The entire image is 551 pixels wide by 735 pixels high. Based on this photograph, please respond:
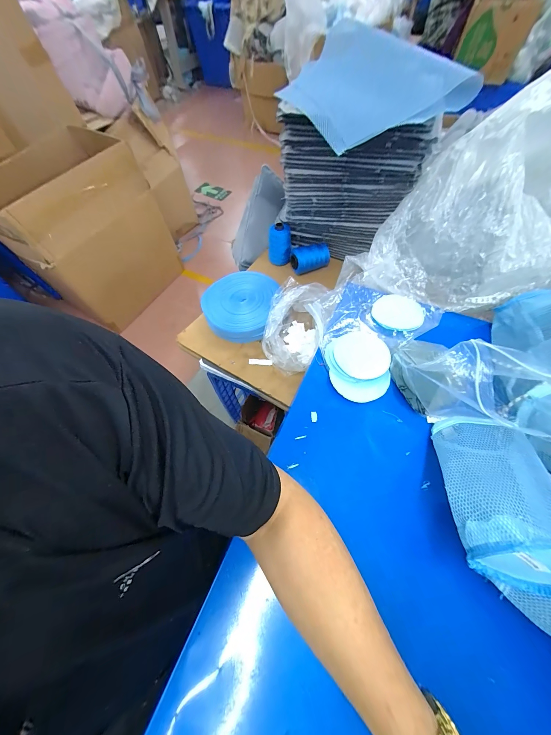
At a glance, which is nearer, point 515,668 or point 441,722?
point 441,722

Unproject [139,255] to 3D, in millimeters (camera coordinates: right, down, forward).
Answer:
(-758, -623, 1458)

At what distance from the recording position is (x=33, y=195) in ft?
3.568

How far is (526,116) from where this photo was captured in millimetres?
440

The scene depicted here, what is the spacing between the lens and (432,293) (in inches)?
24.10

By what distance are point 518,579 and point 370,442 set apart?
0.730ft

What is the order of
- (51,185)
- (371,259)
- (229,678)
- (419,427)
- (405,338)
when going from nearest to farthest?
(229,678) < (419,427) < (405,338) < (371,259) < (51,185)

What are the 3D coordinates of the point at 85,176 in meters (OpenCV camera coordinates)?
(-0.822, -0.825, 1.136)

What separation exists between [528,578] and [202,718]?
395mm

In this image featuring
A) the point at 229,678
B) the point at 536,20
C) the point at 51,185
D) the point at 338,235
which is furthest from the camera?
the point at 536,20

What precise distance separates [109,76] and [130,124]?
200 millimetres

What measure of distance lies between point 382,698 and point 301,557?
3.93 inches

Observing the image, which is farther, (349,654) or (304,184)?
(304,184)

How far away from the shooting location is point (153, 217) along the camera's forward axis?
4.639 ft

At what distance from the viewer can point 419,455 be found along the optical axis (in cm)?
43.9

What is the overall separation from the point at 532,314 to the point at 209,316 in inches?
25.69

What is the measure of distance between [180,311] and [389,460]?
1.567 metres

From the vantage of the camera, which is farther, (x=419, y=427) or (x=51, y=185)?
(x=51, y=185)

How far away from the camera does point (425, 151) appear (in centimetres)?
52.6

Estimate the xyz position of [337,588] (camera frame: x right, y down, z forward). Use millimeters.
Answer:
(54, 193, 230)

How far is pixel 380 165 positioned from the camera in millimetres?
566

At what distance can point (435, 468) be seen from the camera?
0.431 meters

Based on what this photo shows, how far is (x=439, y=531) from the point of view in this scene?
399mm
